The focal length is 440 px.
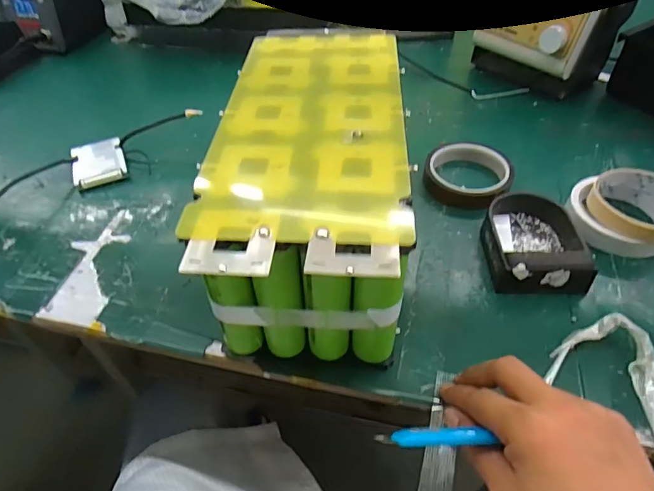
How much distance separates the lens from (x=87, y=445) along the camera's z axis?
3.477ft

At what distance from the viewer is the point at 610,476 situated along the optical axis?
236 mm

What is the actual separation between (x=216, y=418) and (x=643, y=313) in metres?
0.841

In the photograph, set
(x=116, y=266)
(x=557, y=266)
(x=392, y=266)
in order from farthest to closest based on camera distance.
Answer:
(x=116, y=266) > (x=557, y=266) > (x=392, y=266)

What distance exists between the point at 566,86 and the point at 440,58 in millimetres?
192

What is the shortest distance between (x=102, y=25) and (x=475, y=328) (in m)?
0.827

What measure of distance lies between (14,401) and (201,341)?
2.787ft

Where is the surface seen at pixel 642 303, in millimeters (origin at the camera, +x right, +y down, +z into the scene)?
(265, 48, 384)

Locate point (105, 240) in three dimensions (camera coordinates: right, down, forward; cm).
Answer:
(-23.3, -0.5, 45.5)

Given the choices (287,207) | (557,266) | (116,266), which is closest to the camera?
(287,207)

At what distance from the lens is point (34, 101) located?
0.662 m

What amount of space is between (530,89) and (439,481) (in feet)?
1.717

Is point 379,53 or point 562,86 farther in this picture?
point 562,86

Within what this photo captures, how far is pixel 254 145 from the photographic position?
315 millimetres

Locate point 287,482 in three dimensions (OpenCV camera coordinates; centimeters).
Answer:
(-4.4, 26.2, 48.9)

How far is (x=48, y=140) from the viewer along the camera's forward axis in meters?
0.596

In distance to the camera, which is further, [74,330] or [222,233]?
[74,330]

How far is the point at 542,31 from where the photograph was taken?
1.792ft

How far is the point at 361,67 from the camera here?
389 millimetres

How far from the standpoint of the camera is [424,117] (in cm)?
58.2

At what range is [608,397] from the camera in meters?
0.329

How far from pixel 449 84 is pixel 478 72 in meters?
0.056
